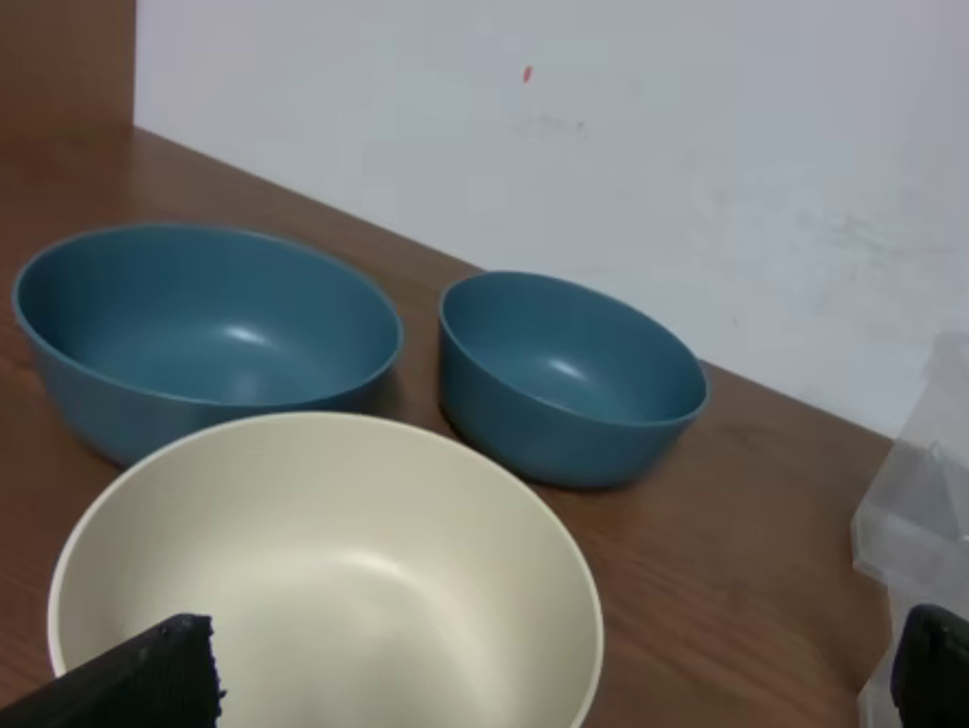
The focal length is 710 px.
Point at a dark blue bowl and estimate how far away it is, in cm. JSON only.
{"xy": [573, 384], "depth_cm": 50.1}
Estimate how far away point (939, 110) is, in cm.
50.1
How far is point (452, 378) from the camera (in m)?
0.393
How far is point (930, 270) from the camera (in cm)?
54.8
